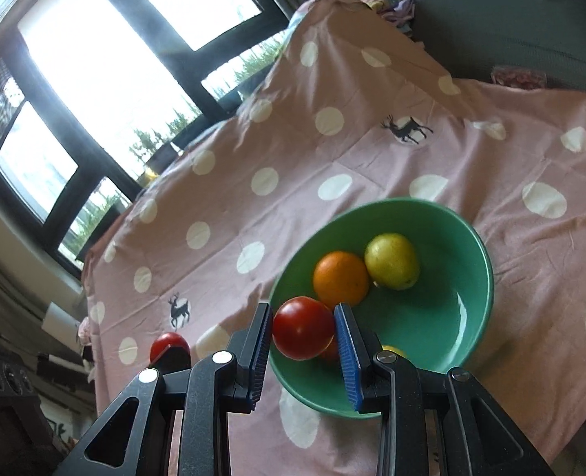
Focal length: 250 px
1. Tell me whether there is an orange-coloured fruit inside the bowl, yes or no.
Yes, there is an orange-coloured fruit inside the bowl.
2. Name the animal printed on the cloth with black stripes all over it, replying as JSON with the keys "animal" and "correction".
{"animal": "deer", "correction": "The cloth has pale polka dots, not black stripes."}
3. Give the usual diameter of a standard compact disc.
A standard compact disc is 12 centimetres in diameter.
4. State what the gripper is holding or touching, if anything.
The gripper is holding a round red object that looks like a tomato.
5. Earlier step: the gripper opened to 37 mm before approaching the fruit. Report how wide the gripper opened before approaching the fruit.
The gripper opened to 37 mm before approaching the fruit.
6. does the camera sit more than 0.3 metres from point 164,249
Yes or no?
Yes.
